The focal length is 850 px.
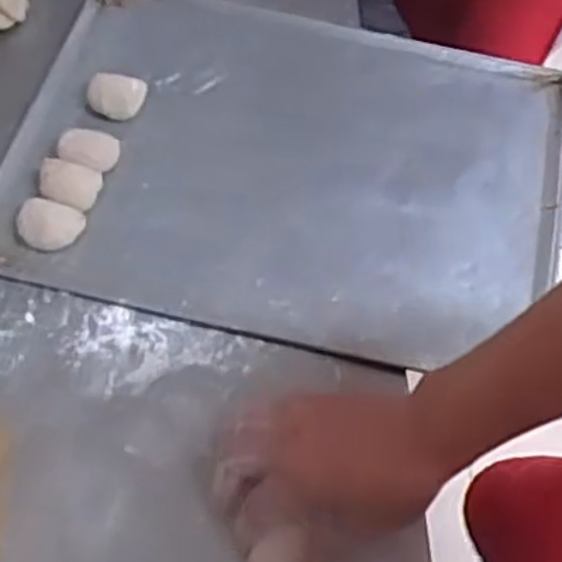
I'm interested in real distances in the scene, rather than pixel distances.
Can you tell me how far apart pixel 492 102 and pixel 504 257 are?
0.169 m

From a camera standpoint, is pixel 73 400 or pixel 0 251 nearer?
pixel 73 400

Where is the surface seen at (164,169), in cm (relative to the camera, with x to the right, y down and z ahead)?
(-10.0, -9.5, 72.5)

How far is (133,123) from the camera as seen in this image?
0.746 m

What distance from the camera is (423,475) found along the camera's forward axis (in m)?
0.495

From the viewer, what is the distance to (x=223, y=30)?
0.804 meters

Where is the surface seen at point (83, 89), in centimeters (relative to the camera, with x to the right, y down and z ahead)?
(-17.5, -17.0, 75.6)

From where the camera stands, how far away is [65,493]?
575mm

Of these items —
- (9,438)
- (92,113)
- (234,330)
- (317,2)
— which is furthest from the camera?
(317,2)

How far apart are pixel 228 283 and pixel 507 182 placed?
0.257 m

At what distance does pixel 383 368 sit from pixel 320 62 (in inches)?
12.22

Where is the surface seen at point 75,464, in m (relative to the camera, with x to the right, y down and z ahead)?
(-0.138, 0.123, 0.584)

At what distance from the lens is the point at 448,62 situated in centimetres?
78.1

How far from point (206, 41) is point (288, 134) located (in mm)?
132

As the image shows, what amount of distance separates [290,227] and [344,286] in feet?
0.231

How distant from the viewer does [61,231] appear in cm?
67.5

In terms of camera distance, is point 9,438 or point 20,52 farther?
point 20,52

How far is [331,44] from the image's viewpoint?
2.599ft

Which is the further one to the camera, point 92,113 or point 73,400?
point 92,113

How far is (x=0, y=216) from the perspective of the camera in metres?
0.695

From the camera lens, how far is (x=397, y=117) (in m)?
0.761

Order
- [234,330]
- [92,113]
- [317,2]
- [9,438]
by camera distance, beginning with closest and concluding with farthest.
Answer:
[9,438]
[234,330]
[92,113]
[317,2]

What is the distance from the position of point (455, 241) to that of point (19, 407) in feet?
1.167
